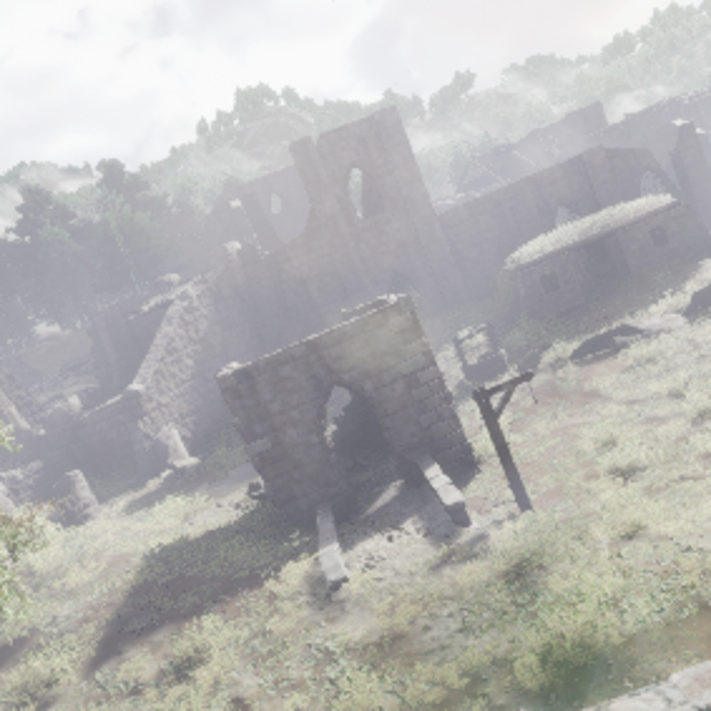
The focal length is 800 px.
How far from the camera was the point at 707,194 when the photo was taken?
44269mm

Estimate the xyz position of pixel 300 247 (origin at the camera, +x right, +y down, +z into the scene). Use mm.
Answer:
(-2714, -5529, 43552)

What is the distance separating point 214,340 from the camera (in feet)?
133

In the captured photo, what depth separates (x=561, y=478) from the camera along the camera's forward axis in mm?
21334

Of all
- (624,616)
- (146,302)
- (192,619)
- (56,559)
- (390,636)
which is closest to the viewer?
(624,616)

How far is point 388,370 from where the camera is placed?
2342cm

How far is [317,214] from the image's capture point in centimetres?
4317

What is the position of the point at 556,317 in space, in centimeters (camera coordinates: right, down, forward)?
(921, -161, 3592)

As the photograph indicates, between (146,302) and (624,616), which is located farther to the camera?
(146,302)

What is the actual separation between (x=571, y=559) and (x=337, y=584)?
5.23 metres

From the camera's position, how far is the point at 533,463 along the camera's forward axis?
2330 centimetres

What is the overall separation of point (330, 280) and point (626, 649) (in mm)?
32887

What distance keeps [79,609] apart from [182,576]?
289 cm

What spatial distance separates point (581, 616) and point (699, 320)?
19813mm

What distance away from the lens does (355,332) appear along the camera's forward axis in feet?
76.4

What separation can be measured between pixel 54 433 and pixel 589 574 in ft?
99.8

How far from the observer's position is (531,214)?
1725 inches

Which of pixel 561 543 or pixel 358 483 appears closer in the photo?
pixel 561 543

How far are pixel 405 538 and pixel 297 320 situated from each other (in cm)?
2571

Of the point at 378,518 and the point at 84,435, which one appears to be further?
the point at 84,435

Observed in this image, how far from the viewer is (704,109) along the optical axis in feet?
229

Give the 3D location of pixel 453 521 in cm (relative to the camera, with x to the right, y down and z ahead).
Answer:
(247, 415, 1946)

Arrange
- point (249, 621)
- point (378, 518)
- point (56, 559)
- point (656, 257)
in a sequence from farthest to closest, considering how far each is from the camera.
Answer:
point (656, 257), point (56, 559), point (378, 518), point (249, 621)
